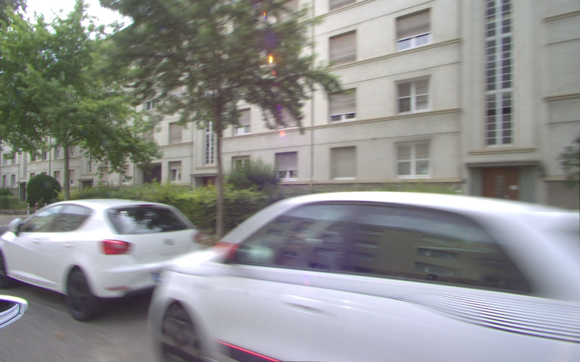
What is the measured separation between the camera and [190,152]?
2234 cm

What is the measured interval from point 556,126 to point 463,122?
313 cm

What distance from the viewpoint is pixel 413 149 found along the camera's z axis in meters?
14.2

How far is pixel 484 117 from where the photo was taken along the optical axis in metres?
12.8

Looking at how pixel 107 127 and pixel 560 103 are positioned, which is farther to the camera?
pixel 107 127

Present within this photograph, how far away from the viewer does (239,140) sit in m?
19.8

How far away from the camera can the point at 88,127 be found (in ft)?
44.7

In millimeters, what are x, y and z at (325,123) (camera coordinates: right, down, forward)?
(1952, -3370, 16472)

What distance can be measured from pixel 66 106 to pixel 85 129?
168cm

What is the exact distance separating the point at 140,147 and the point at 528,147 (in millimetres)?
18383

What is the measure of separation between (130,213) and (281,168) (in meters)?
11.6

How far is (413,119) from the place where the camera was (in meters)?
14.0

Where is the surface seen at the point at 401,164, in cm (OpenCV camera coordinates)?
(540, -101, 1448)

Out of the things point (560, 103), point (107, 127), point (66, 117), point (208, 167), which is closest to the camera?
point (560, 103)

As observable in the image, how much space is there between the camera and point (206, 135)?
22148mm

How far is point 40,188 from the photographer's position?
902 inches

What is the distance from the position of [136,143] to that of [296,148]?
29.3 ft

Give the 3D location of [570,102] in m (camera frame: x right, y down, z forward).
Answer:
(10.50, -3.03, 11.12)

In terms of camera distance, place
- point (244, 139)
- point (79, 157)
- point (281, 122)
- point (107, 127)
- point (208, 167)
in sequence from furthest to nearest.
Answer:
point (79, 157) > point (208, 167) > point (244, 139) > point (107, 127) > point (281, 122)

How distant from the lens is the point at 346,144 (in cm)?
1581

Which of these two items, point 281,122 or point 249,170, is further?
point 249,170

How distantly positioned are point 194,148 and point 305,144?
9.58m
